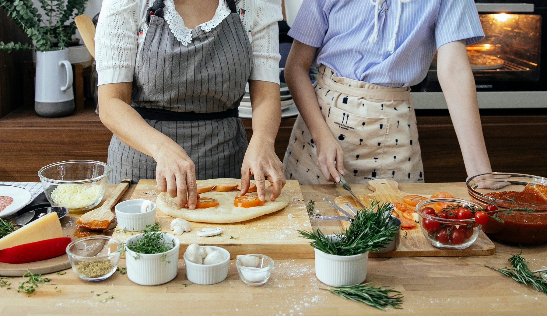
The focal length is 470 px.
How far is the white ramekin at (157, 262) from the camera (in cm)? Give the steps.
Edges: (125, 258), (178, 258)
Actual span ≈ 10.0 cm
Span in the image = 178 - 125 = 53 px
Depth = focal length * actual span / span in the image = 470 * 10.0 / 53 = 88.7 cm
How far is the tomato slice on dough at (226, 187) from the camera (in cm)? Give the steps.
Edges: (214, 187), (236, 187)
Actual span ≈ 6.2 cm
Span in the image = 236 - 214 = 22 px
Depth = focal length * actual span / span in the image = 470 * 6.2 / 22 = 132.5 cm
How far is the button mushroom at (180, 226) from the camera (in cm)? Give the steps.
Edges: (170, 227), (191, 227)
Actual span ≈ 4.7 cm
Span in the image = 191 - 170 = 21 px
Depth = focal length * actual span / span in the image = 470 * 4.7 / 21 = 105.2 cm
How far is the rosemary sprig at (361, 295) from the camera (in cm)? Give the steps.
Edges: (330, 287), (400, 308)
Actual span ≈ 13.6 cm
Span in the image = sqrt((400 - 330)^2 + (308 - 287)^2) = 73 px
Depth = focal length * actual span / span in the image = 470 * 13.6 / 73 = 87.6 cm
